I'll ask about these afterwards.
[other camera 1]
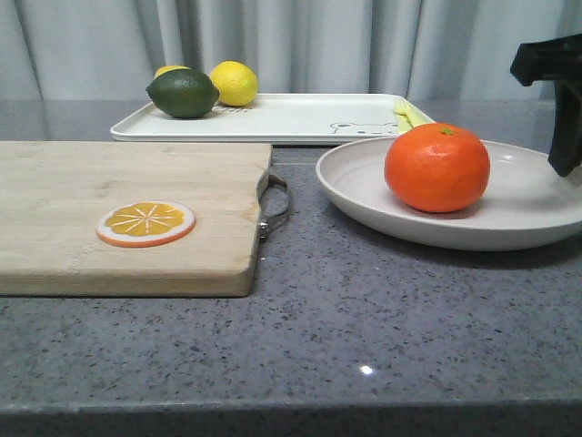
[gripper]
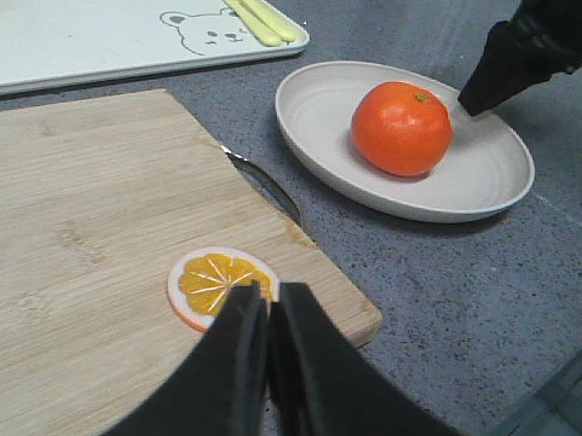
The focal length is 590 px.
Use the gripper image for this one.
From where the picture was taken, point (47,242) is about 30.1 centimeters away.
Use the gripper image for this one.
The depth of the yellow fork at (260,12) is 59.6 centimeters.
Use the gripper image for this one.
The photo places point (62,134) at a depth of 36.5 centimeters.
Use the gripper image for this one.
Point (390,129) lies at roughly 40.6 centimeters from the camera.
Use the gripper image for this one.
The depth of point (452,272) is 37.7 centimeters.
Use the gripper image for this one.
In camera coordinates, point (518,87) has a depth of 45.3 centimeters.
